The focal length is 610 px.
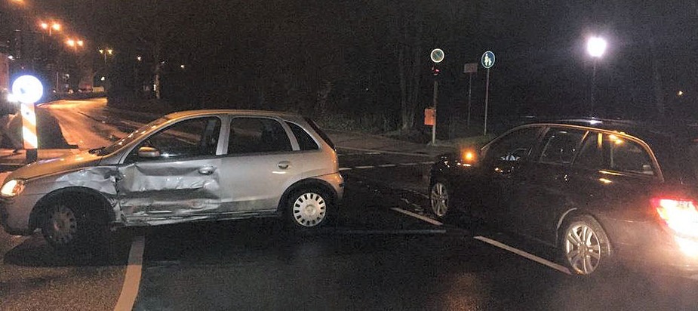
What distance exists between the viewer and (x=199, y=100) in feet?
157

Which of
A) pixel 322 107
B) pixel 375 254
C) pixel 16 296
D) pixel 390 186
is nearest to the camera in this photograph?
pixel 16 296

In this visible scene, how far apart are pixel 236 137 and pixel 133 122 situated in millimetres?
29325

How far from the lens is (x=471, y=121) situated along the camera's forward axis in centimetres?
2572

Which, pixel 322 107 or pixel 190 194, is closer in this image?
pixel 190 194

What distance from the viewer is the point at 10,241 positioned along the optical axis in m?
7.17

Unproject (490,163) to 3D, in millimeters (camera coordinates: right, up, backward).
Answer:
(1736, -97, -7488)

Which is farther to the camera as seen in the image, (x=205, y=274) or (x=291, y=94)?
(x=291, y=94)

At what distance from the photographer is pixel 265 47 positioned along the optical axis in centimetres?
3731

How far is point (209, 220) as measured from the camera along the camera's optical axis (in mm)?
7242

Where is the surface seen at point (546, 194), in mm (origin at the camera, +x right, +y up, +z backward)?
(2059, -405, -6375)

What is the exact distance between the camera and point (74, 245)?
6.71 m

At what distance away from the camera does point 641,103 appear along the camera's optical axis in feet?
122

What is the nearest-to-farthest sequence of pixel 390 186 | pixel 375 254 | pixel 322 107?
1. pixel 375 254
2. pixel 390 186
3. pixel 322 107

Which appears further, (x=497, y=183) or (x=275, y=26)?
(x=275, y=26)

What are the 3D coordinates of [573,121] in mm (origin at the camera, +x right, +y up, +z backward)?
(2440, 373, -6641)

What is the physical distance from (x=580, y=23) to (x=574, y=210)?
98.9 feet

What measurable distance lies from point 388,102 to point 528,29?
9.83 metres

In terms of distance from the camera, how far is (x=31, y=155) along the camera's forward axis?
43.7 feet

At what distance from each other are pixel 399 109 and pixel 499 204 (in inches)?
865

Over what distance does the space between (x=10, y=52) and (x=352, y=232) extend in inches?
801

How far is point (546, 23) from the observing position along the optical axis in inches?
1350

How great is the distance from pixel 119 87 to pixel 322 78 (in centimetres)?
4107
